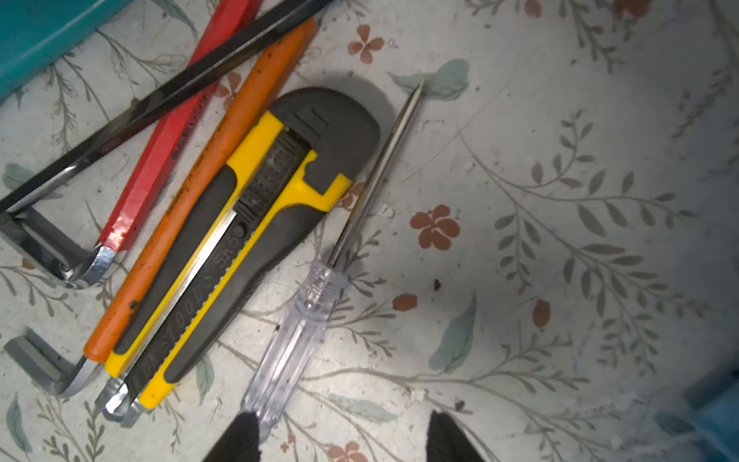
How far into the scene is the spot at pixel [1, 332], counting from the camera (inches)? about 6 in
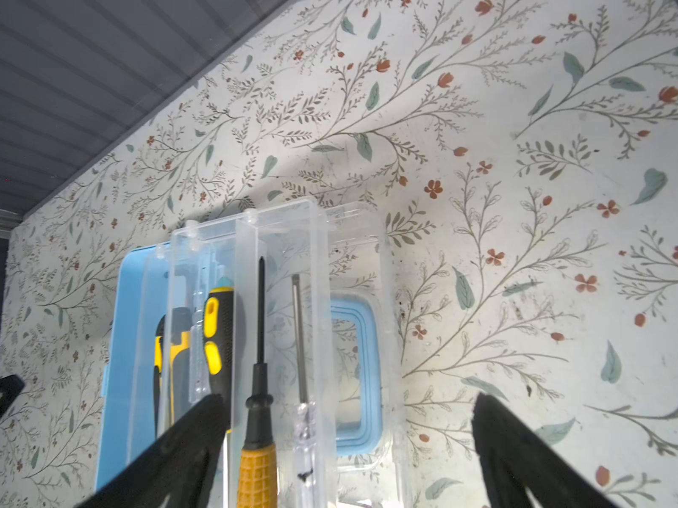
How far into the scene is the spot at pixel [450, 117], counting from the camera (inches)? about 11 in
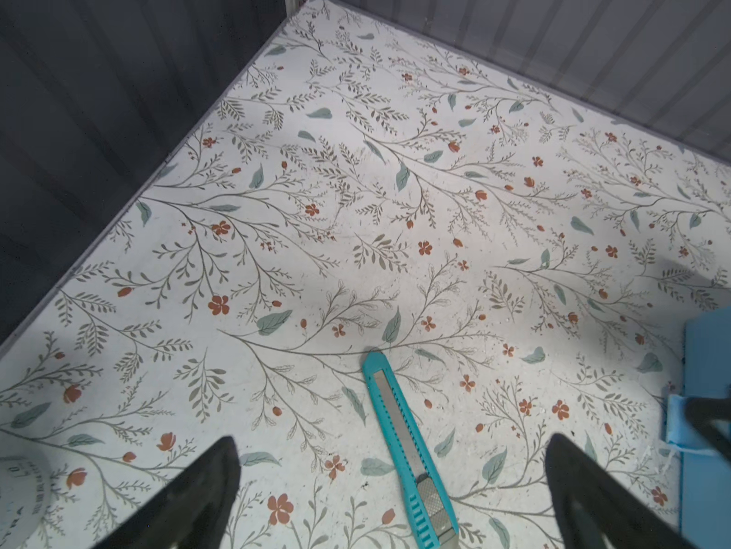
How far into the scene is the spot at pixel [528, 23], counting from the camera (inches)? about 18 in
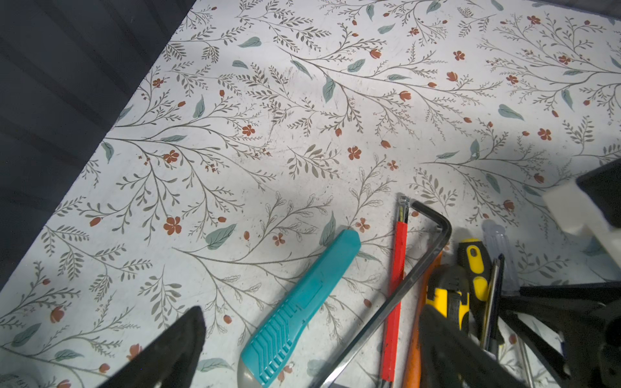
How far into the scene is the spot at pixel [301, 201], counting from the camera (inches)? about 9 in
